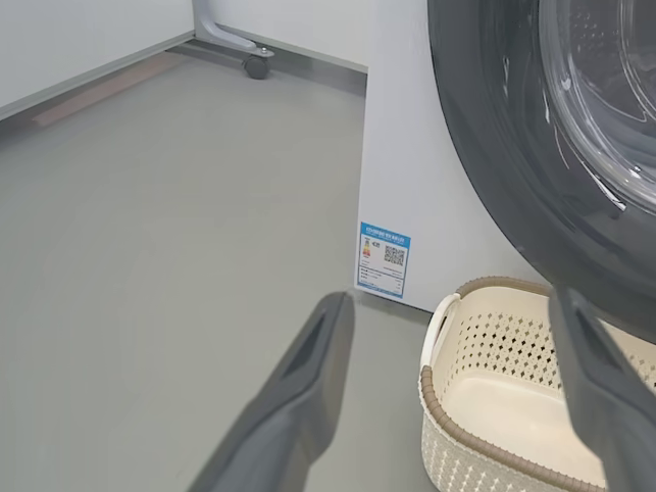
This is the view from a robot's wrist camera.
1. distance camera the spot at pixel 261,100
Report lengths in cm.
Around 100.7 centimeters
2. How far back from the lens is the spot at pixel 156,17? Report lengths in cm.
Around 95.9 centimeters
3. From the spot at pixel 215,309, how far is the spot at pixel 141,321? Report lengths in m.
Around 0.078 meters
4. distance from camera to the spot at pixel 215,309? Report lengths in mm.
Around 633 millimeters
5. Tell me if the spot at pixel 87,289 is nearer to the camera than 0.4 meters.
No
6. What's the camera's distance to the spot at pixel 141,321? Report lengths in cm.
Around 62.2 centimeters
